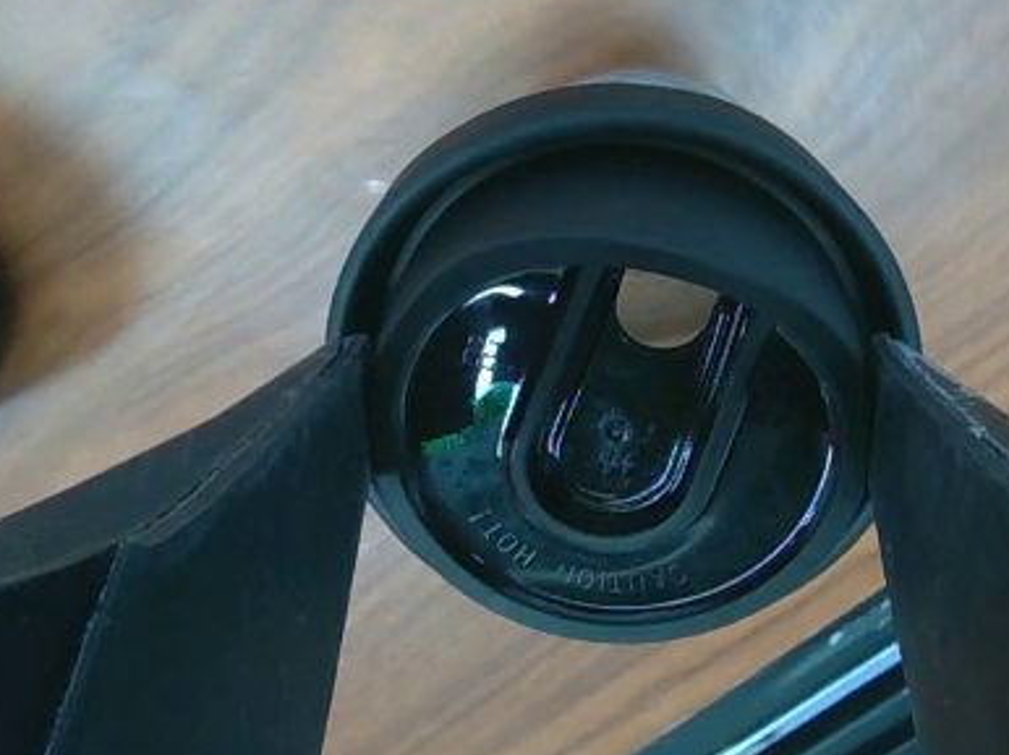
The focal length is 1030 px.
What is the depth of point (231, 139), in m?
0.276
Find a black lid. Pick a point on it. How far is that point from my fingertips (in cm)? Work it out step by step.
Where the fingertips would meet: pixel (620, 359), depth ~ 14.9 cm
Black lid: pixel (620, 351), depth ~ 14.4 cm
Forward = object depth - fingertip depth = 14.4 - 14.9 = -0.5 cm
Right of the fingertips ~ 0.0 cm
Down from the fingertips ~ -0.2 cm
Distance = sqrt(forward**2 + right**2 + down**2) = sqrt((-0.5)**2 + 0.0**2 + (-0.2)**2) = 0.5 cm
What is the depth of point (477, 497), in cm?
14.9
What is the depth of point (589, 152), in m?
0.139
